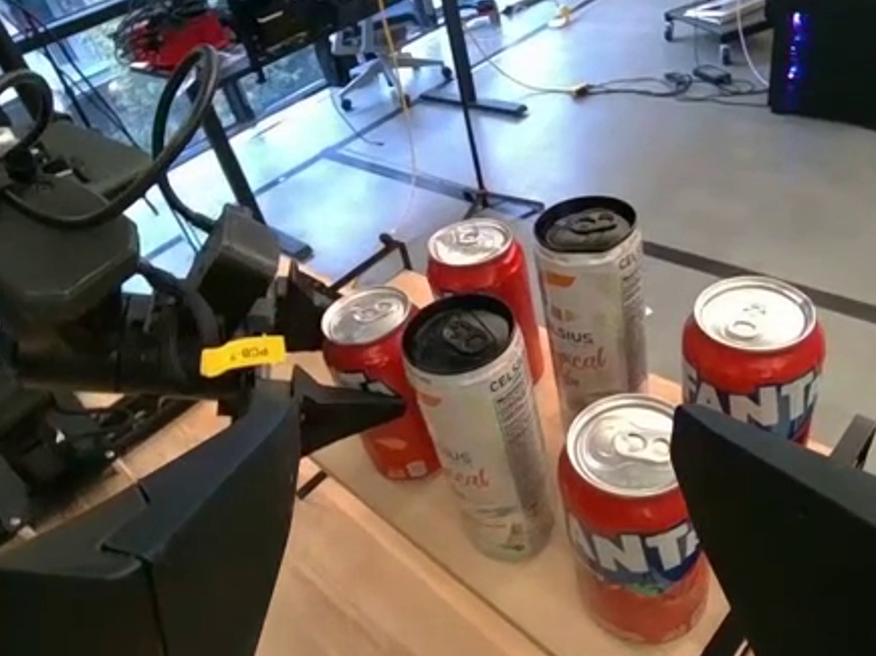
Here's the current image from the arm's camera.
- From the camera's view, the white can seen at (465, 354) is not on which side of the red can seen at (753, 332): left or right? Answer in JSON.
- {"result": "right"}
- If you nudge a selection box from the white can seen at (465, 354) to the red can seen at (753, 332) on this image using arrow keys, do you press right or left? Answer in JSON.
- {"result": "right"}
